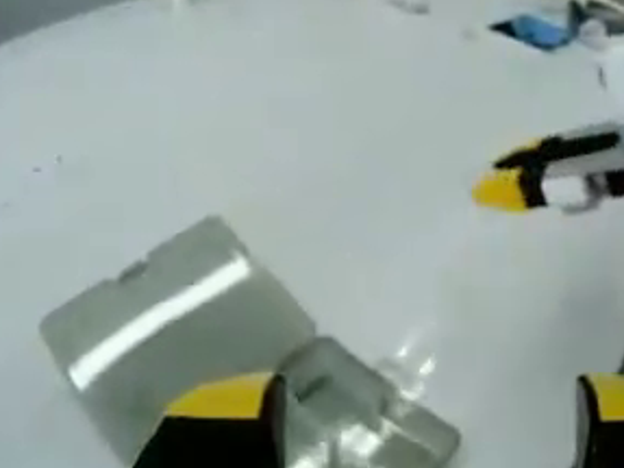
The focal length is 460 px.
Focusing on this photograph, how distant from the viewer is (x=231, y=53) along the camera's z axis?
0.737 m

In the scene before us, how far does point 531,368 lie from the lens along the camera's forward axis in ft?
1.088

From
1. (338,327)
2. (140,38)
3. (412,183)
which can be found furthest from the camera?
(140,38)

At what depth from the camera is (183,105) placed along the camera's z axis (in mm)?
609

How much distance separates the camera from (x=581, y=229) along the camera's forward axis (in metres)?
0.445

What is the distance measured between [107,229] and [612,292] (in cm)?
50.3

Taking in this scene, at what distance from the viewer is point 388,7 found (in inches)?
37.92

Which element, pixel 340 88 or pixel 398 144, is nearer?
pixel 398 144

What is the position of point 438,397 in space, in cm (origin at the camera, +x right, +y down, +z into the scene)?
(8.8, 12.3, 32.0)

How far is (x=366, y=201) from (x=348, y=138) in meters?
0.120

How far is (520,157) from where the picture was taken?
336 mm

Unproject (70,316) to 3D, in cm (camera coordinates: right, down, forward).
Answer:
(-16.7, 5.8, 28.2)

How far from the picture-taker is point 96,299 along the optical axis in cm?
29.4

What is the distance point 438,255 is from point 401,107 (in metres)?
0.277

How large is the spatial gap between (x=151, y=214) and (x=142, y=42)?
49.3cm

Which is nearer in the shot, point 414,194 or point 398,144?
point 414,194

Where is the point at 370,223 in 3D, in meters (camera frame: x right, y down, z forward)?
(0.058, -0.011, 0.453)

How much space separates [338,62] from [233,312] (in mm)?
536

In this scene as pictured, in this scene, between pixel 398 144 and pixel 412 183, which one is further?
pixel 398 144

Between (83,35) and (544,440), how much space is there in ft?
3.312

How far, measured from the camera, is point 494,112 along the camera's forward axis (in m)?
0.623

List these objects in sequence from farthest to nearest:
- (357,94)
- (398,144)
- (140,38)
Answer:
(140,38) → (357,94) → (398,144)

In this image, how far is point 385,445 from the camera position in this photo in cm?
25.0
